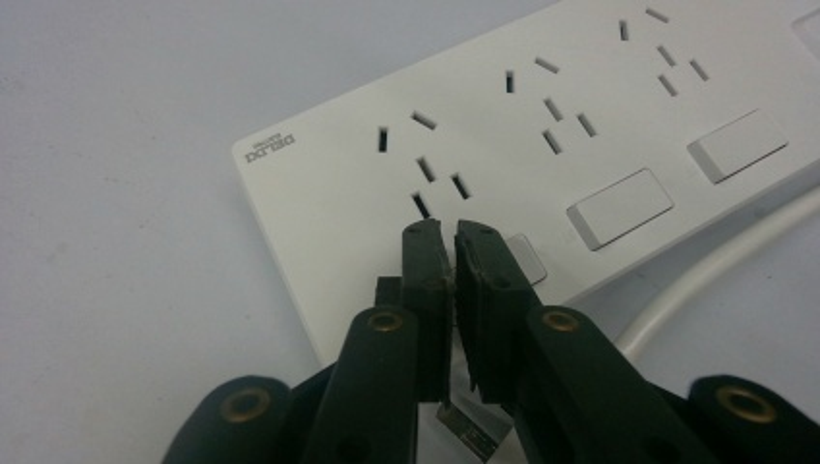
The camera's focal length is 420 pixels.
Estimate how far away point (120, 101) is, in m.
0.15
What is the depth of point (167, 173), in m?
0.14
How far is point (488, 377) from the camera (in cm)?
7.4
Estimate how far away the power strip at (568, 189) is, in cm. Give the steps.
Physical size ≈ 8.5 cm
Edge pixels: (499, 27), (608, 280)
Size in pixels = √((608 - 499)² + (280 - 27)²) = 275 px
Distance from the camera = focal length × physical size / size in pixels = 420 × 8.5 / 275 = 13.0 cm
